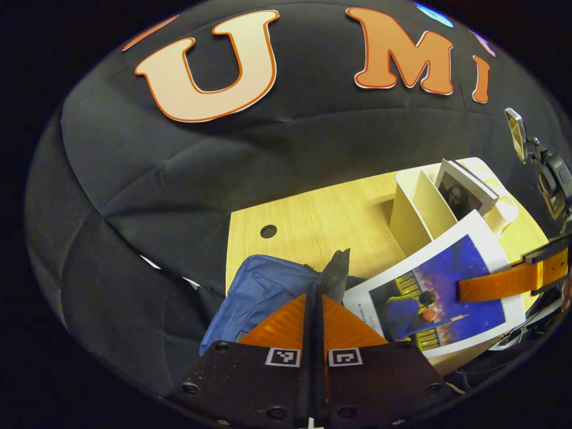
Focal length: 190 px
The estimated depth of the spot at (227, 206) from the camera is 66.5 centimetres.
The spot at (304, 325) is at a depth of 9.3 centimetres.
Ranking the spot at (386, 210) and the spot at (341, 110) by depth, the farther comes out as the spot at (386, 210).
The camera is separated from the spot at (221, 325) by 29.8 centimetres.
